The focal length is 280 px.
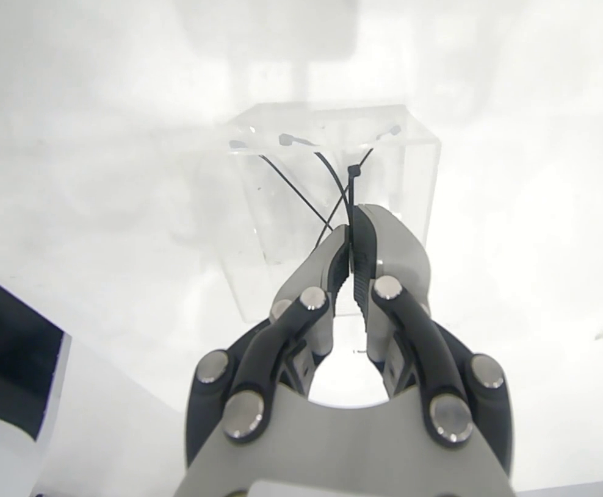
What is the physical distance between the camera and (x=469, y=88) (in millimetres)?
106

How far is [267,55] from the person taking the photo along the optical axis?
112 mm

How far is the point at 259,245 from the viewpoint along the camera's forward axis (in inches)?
7.00

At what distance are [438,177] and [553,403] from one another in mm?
328

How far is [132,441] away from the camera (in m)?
2.219

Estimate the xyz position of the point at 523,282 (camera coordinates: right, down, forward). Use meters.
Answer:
(0.161, 0.025, 0.174)

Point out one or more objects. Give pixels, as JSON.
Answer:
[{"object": "clear box", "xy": [423, 165]}]

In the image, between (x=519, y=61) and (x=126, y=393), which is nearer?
(x=519, y=61)

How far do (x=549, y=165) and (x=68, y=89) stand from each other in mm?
235

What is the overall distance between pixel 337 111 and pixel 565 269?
19.1 cm

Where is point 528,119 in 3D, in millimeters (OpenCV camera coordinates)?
(111, -63, 110)

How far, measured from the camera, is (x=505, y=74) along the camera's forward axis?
0.100 metres

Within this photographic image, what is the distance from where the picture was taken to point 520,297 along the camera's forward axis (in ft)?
0.604

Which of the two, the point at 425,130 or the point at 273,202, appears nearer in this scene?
the point at 425,130

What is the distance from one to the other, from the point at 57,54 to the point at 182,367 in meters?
0.238

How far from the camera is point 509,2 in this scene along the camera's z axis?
86 mm

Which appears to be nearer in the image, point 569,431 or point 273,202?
point 273,202

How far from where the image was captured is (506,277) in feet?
0.567
